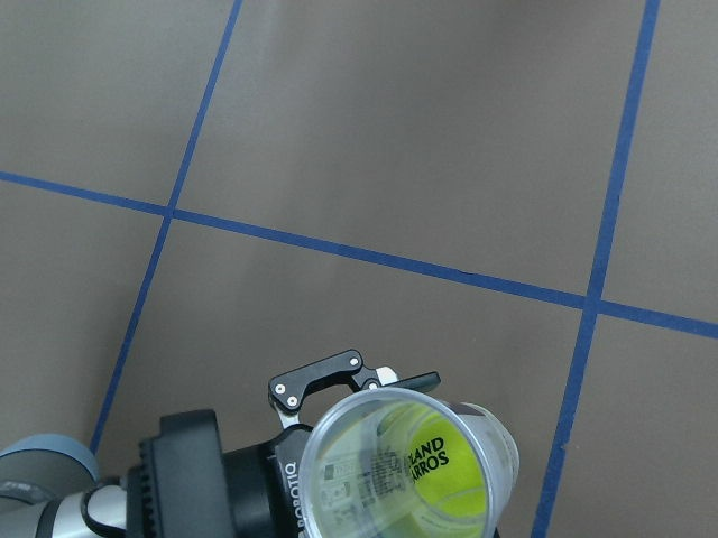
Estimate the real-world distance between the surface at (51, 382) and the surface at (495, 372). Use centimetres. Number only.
44.6
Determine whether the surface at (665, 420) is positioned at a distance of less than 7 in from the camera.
no
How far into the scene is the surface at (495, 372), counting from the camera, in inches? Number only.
15.4
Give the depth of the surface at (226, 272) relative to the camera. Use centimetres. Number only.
48.9
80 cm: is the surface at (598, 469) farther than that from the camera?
no
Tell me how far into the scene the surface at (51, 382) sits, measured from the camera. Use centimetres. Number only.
53.4
